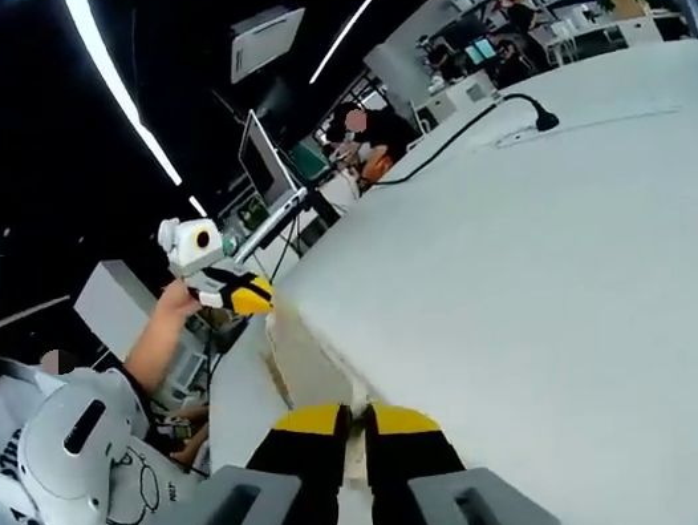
Operator: Depth-wise, point <406, 336> or point <564, 334>: which comes first?
A) point <564, 334>
B) point <406, 336>
Robot: A)
Operator: What distance is there between point <535, 278> and point <276, 83>?
A) 130.3 cm
B) 204.7 cm
Robot: B)
Operator: Estimate the depth separation of point <276, 83> relative to point <535, 278>.
A) 235.6 cm
B) 374.9 cm
C) 148.1 cm
Robot: C)
Operator: Tell me if point <373, 189> is beyond 100 cm from the camera.
A) Yes
B) No
Robot: B)
